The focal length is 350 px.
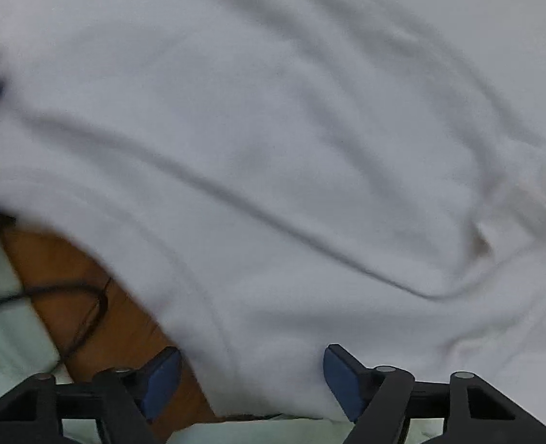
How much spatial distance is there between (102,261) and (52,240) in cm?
2.8

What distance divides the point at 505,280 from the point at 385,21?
0.431 feet

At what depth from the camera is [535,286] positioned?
0.145m

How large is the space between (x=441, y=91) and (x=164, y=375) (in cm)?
15.8

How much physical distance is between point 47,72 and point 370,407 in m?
0.174

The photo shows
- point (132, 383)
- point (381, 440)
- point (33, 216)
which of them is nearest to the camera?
point (381, 440)

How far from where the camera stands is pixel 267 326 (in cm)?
13.5

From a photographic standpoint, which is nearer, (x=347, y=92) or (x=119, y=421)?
(x=119, y=421)

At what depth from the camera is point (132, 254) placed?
130mm

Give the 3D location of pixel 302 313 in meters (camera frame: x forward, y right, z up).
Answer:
(0.136, 0.012, -0.035)

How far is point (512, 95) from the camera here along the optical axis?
14.5 cm

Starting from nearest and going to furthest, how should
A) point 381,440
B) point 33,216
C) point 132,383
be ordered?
point 381,440 < point 132,383 < point 33,216

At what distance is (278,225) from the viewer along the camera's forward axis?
0.136m

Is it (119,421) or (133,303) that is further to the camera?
(133,303)

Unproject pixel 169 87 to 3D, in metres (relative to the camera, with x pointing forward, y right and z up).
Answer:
(0.133, -0.040, 0.055)

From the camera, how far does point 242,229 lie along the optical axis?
0.136 meters

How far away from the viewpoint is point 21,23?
0.414ft

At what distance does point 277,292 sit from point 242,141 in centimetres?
5.9

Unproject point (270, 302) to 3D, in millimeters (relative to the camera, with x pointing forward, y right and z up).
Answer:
(134, -1, -30)

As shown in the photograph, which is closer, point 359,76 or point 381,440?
point 381,440

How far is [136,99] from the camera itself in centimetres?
13.2

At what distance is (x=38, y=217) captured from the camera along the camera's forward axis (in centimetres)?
12.6
